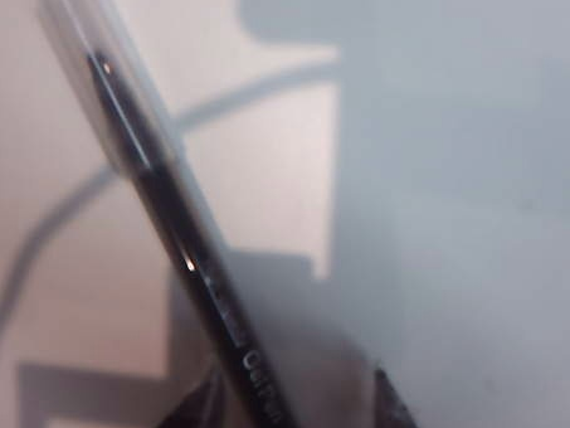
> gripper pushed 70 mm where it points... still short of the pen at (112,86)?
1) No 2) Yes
1)
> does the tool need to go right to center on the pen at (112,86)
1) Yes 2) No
2)
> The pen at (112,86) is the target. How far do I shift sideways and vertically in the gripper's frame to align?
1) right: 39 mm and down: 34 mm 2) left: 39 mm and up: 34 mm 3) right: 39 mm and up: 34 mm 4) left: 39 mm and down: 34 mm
2)
